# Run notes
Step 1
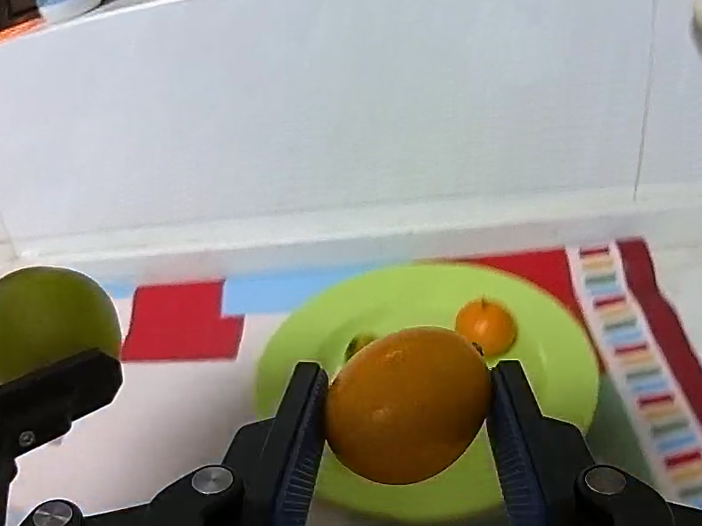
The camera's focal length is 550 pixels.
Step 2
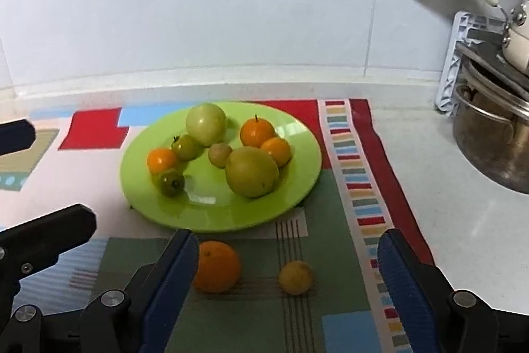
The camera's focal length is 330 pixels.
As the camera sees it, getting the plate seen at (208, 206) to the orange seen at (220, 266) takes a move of 2.7 cm to the right, 2.9 cm down and 8.0 cm back.
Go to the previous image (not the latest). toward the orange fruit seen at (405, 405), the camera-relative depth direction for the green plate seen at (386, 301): closer
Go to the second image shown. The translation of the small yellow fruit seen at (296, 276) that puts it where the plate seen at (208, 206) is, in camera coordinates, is 8.2 cm to the left, 3.8 cm up and 7.3 cm forward.
